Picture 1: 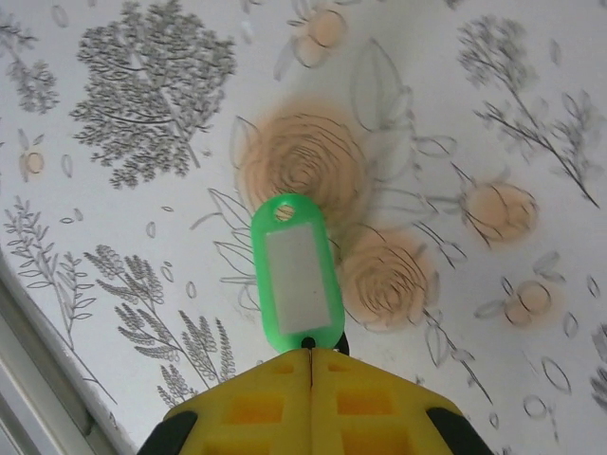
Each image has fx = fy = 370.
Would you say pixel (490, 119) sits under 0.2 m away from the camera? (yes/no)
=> Yes
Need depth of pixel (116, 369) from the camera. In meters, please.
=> 0.134
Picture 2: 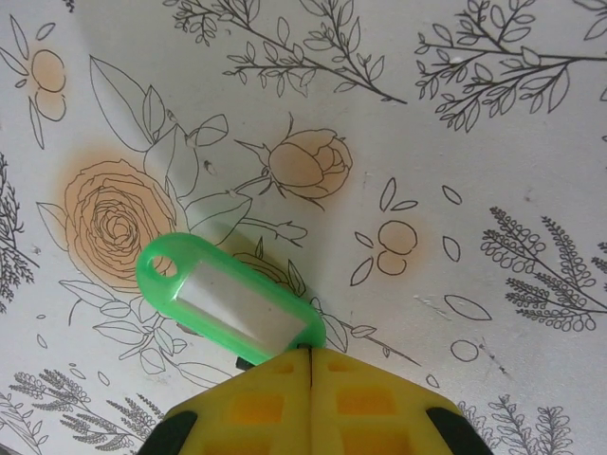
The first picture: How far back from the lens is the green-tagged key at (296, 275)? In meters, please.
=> 0.102
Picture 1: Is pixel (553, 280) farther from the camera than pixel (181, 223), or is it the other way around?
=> pixel (181, 223)
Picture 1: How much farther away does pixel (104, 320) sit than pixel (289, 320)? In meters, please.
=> 0.034
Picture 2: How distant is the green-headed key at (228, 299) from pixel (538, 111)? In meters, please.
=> 0.078
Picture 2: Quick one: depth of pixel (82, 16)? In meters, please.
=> 0.088
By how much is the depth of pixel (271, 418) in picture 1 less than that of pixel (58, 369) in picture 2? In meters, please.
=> 0.051
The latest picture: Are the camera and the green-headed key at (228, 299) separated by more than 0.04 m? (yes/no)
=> Yes
